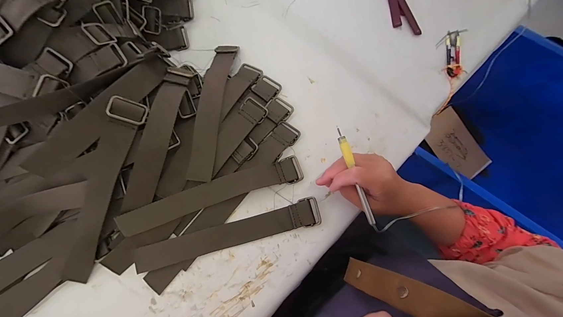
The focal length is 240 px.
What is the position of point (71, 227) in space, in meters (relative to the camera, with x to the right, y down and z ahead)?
(-0.303, 0.099, 0.351)

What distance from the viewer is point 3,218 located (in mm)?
354

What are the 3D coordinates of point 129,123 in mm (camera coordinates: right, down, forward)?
(-201, -47, 322)

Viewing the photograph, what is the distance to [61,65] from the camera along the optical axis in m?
0.336

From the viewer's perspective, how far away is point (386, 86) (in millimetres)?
432

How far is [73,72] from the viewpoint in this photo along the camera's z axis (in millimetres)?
342

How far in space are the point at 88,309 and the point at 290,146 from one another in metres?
0.369

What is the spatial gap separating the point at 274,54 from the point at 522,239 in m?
0.472

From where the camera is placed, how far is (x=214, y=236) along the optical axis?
364mm

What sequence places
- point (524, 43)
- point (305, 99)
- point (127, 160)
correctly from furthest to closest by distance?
point (524, 43) > point (305, 99) > point (127, 160)

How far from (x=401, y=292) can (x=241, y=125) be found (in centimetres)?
29.9

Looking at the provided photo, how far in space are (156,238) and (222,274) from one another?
10.9 cm

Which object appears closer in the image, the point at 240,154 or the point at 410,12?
the point at 240,154

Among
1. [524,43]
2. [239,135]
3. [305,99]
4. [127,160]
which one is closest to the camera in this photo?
[127,160]

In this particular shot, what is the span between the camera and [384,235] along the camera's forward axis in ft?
1.540

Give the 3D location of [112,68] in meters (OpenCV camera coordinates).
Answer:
(-0.239, -0.127, 0.344)

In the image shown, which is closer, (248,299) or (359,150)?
(248,299)

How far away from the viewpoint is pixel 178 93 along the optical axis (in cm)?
36.2

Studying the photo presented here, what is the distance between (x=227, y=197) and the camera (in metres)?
0.377

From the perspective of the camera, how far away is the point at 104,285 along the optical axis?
35.0 centimetres

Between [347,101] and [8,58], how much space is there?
49.1 centimetres

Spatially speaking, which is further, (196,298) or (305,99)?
(305,99)
